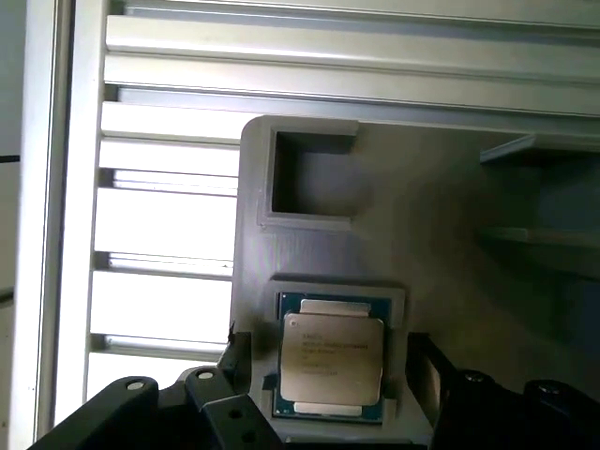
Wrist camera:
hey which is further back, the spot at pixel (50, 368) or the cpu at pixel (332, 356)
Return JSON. {"estimate": "spot at pixel (50, 368)"}
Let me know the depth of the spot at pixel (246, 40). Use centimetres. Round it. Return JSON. {"estimate_cm": 17}
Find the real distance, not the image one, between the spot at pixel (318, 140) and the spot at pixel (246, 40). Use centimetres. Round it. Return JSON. {"estimate_cm": 7}
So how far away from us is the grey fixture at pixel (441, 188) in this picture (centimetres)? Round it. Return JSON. {"estimate_cm": 16}
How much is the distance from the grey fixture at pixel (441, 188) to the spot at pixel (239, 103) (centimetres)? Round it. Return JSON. {"estimate_cm": 10}
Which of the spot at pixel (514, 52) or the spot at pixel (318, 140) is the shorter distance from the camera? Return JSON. {"estimate": "spot at pixel (318, 140)"}
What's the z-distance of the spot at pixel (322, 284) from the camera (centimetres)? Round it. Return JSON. {"estimate_cm": 16}
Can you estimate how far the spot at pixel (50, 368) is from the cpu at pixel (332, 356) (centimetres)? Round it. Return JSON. {"estimate_cm": 14}
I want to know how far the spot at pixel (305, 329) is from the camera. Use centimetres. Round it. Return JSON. {"estimate_cm": 15}
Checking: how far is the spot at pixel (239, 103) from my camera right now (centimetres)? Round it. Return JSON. {"estimate_cm": 17}
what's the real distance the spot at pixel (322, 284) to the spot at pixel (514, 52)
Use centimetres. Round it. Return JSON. {"estimate_cm": 14}
